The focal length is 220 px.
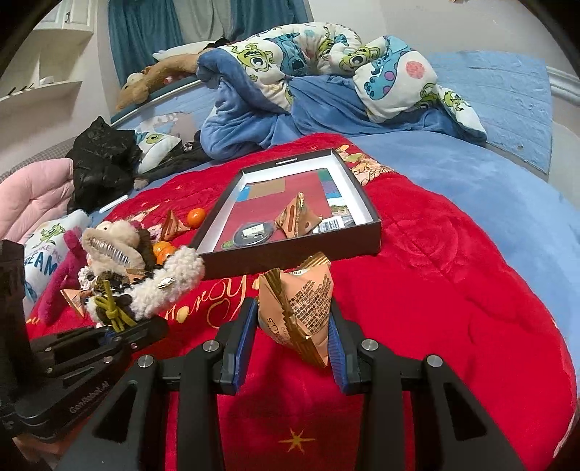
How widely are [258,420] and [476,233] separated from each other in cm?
26.3

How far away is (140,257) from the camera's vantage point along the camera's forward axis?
24.9 centimetres

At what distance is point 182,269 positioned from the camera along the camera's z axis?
146 mm

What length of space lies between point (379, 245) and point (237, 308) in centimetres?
14.9

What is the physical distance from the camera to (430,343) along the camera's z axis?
12.2cm

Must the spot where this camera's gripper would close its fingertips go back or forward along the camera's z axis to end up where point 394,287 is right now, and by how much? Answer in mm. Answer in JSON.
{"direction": "forward", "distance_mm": 41}

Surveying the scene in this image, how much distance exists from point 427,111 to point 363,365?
97.6 cm

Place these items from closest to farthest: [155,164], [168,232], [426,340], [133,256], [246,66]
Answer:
[426,340] < [133,256] < [168,232] < [246,66] < [155,164]

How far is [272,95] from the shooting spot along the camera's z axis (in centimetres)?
72.2

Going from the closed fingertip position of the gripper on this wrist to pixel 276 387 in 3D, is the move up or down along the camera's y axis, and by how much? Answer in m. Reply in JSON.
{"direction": "down", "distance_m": 0.060}

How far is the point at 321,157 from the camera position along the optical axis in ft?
1.489

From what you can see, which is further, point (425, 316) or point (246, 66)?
point (246, 66)

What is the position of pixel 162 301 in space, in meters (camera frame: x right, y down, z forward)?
(-0.091, 0.040, 0.139)

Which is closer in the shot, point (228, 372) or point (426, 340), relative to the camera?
point (228, 372)

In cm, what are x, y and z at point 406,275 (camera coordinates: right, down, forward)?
(10.4, 2.7, 17.7)

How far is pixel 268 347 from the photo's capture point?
0.522ft

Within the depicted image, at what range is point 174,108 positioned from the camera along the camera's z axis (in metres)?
1.057

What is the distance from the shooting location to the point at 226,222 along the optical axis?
34.1 cm

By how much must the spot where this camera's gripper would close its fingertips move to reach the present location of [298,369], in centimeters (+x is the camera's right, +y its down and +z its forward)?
(0.5, 4.9, 0.8)

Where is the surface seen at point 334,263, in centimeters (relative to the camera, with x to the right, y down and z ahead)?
(4.4, 1.7, 21.8)

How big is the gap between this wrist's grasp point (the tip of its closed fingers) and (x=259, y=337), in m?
0.060

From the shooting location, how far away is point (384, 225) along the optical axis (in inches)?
9.66

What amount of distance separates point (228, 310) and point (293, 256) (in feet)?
0.267

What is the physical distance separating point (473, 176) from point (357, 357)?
45.3cm

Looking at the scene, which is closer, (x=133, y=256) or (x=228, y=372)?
(x=228, y=372)

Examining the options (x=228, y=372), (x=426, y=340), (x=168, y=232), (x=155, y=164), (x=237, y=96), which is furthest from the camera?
(x=155, y=164)

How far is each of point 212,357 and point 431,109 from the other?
102.0 cm
